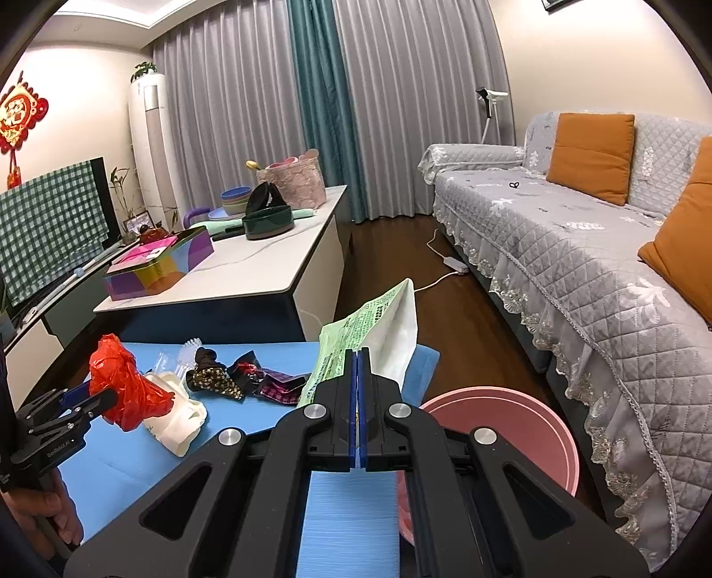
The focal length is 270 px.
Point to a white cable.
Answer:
(448, 274)

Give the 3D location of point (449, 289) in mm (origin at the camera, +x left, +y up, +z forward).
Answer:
(-395, 10, 1114)

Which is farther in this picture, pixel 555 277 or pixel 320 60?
pixel 320 60

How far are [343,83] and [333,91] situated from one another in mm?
97

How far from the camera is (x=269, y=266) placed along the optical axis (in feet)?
1.633

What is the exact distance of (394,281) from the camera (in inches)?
49.34

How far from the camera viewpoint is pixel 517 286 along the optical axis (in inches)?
25.72

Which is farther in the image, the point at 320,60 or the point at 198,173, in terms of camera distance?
the point at 198,173

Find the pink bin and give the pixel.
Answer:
(503,427)

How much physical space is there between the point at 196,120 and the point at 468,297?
2.491m

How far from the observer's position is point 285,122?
182.1 centimetres

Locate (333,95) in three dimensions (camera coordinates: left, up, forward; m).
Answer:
(0.170, 1.519, 1.716)

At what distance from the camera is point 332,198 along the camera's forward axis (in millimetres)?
1092

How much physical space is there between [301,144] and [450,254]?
4.733 feet

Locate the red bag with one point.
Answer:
[124, 387]

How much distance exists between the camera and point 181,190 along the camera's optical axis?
1.832 metres

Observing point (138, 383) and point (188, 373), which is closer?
point (138, 383)

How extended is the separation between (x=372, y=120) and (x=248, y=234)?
168.1cm

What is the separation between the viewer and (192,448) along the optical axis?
265 mm

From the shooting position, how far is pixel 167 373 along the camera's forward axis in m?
0.329
